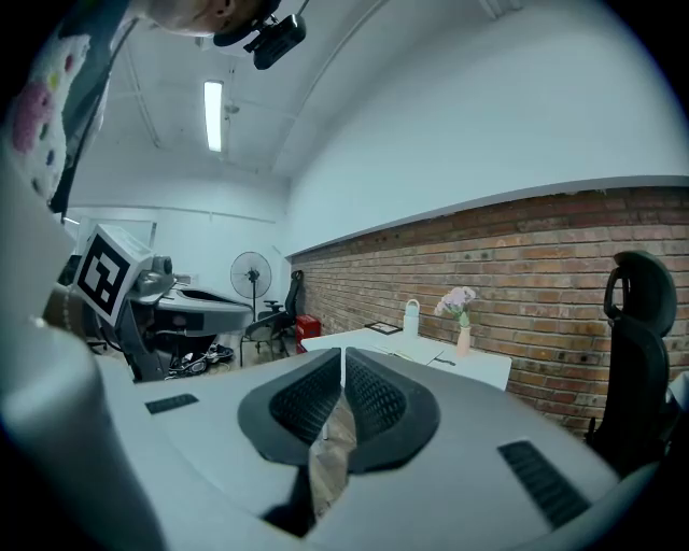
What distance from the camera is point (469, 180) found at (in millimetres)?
556

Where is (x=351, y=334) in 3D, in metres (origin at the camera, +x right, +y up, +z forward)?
(0.040, -0.383, 0.922)

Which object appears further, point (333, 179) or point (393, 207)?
point (333, 179)

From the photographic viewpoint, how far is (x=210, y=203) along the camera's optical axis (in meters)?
2.392

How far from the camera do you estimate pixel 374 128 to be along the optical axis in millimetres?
1073

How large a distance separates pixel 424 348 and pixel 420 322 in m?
0.204

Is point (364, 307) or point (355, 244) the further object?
point (355, 244)

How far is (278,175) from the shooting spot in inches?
124.19

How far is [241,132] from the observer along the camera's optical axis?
1862 millimetres

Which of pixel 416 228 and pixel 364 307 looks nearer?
pixel 416 228

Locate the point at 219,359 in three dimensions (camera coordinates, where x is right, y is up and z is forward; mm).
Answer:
(-1441, -1042, 1452)

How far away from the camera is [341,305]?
62.28 inches

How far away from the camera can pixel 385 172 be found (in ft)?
3.212

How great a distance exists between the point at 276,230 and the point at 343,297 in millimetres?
2350

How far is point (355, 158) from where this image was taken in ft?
4.169

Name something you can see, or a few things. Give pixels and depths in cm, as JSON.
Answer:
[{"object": "notebook", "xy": [420, 352], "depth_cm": 66.2}]

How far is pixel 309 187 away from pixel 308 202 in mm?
243

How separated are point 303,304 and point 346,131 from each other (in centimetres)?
235.2
